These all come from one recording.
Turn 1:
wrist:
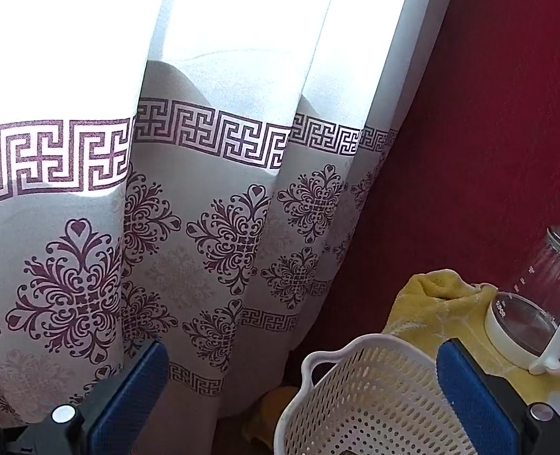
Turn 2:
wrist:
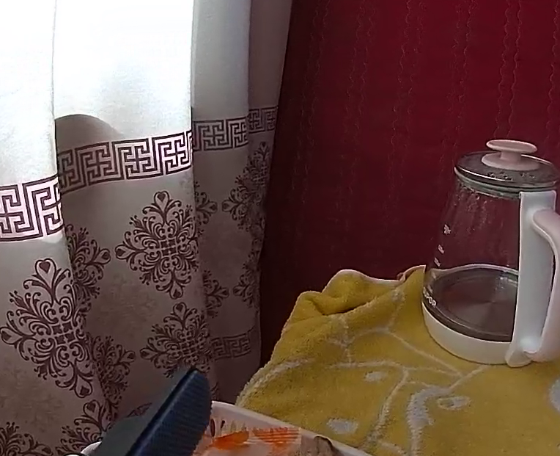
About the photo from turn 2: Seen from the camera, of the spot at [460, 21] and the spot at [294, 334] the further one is the spot at [460, 21].
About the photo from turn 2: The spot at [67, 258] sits 39.8 cm from the camera.
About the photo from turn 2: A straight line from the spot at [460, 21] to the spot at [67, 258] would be 80.4 cm long.
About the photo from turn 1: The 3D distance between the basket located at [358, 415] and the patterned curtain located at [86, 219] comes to 26.9 cm.
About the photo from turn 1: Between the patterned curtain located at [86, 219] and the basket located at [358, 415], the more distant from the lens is the basket.
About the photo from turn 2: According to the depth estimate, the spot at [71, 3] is 45.4 cm from the camera.
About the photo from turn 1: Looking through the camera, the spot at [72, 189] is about 19.7 cm away.
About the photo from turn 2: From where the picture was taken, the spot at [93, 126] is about 52.2 cm away.
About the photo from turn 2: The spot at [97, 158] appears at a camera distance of 53.8 cm.
